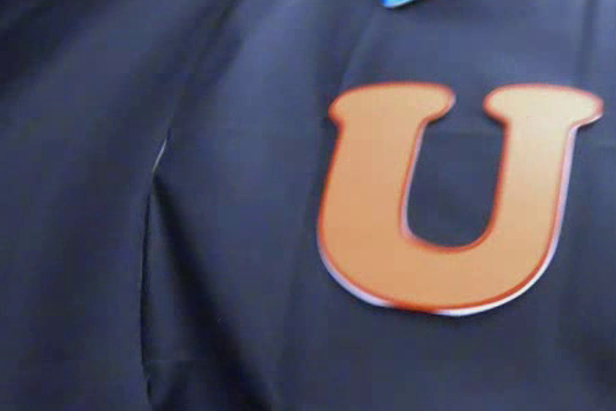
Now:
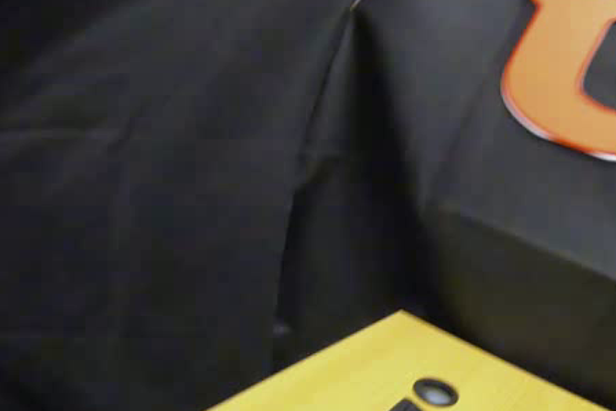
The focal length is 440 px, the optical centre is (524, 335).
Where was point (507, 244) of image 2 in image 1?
out of view
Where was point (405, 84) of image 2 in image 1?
[221, 266]
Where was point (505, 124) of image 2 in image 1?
[335, 299]
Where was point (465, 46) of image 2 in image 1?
[267, 204]
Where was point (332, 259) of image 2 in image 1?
out of view
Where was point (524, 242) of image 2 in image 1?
out of view
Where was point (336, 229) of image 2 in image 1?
out of view
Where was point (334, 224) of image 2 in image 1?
out of view
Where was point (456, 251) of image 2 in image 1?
out of view
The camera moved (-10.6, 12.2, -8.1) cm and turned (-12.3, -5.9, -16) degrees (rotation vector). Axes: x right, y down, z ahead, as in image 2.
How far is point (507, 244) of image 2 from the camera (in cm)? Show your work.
Match in image 1: out of view, so can't triangulate
Depth ≈ 56.8 cm
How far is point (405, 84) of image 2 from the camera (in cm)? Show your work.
Match in image 1: (221, 266)
Lens distortion: too large to triangulate
Depth ≈ 52.4 cm
